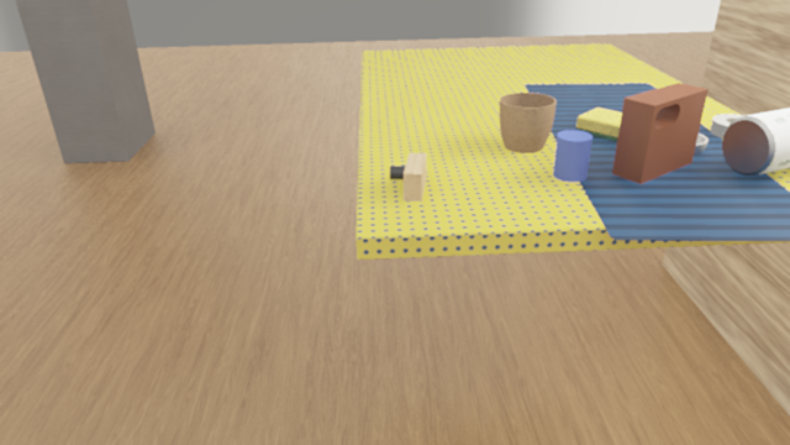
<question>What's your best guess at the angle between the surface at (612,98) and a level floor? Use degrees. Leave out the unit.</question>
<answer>0</answer>
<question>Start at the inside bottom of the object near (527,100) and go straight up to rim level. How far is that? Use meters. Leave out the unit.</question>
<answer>0.06</answer>
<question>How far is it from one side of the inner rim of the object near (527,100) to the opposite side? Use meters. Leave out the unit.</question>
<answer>0.07</answer>
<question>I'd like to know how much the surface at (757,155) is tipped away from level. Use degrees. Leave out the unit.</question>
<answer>90</answer>
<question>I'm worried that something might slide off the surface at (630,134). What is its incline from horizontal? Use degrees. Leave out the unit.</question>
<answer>90</answer>
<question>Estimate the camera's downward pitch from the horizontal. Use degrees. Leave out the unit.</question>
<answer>28</answer>
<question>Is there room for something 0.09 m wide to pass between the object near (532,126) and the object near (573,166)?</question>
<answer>No</answer>
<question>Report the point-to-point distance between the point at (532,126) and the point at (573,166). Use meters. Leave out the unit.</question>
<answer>0.10</answer>
